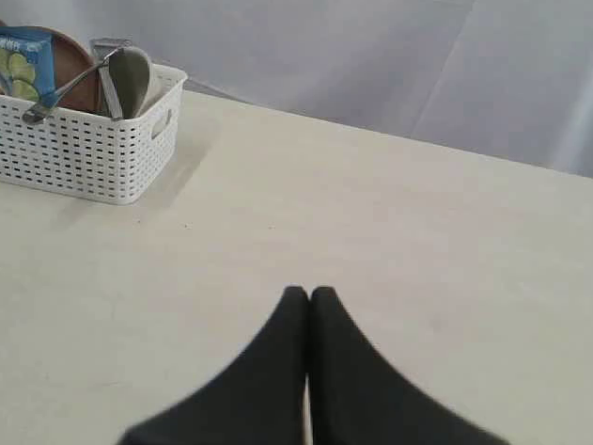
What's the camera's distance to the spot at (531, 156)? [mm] 852 millimeters
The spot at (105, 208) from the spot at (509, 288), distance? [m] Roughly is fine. 0.38 meters
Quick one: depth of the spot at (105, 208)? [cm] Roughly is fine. 43 centimeters
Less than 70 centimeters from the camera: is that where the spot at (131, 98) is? yes
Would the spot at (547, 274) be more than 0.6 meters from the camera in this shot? no
